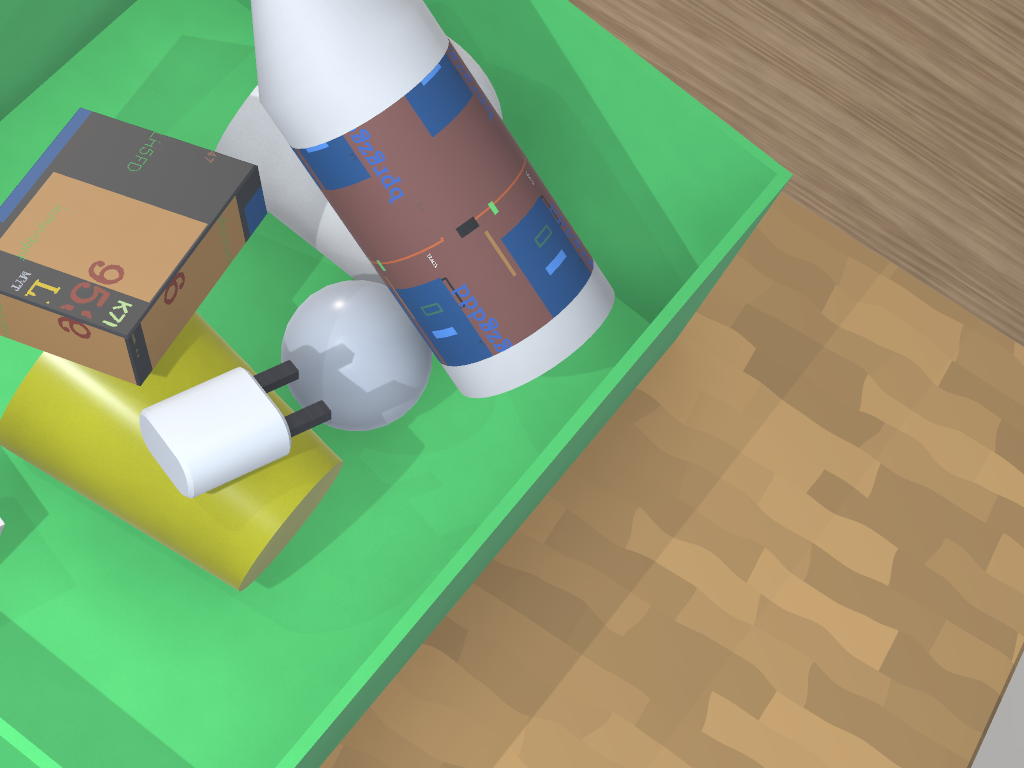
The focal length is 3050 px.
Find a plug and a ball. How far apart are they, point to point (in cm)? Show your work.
Plug: pixel (225, 428), depth ≈ 102.8 cm
Ball: pixel (356, 355), depth ≈ 111.7 cm
Offset in the image plane ≈ 4.7 cm
Depth offset = 111.7 - 102.8 = 8.9 cm
Total distance = √(offset in the image plane² + depth offset²) = √(4.7² + 8.9²) = 10.1 cm
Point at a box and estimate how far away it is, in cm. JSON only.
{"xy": [119, 242], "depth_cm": 103.4}
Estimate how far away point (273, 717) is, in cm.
108.9
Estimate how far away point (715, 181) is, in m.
1.161
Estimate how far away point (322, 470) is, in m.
1.065
